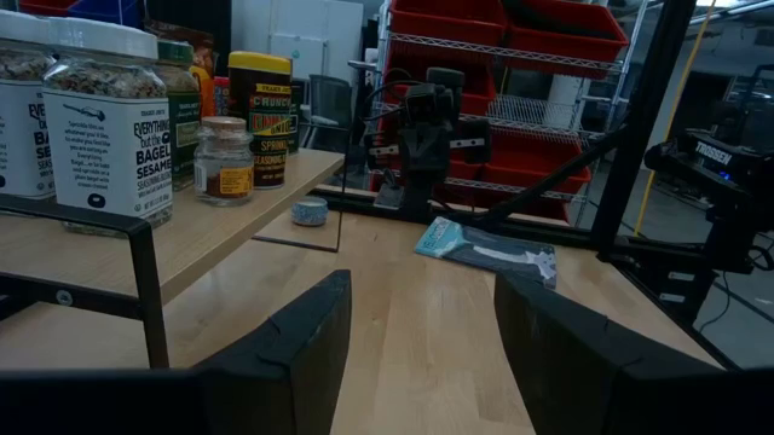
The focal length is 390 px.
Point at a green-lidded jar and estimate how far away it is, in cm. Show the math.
Pixel: (175, 52)
Edges: (171, 42), (193, 181)
Span in pixels = sqrt((193 - 171)**2 + (181 - 42)**2) = 141 px
Real span ~ 10.7 cm
Depth = focal length * real span / span in pixels = 390 * 10.7 / 141 = 29.6 cm
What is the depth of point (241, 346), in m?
0.065
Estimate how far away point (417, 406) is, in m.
0.317
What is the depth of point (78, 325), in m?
0.353
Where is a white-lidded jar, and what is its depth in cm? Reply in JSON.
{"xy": [103, 86], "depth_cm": 18.6}
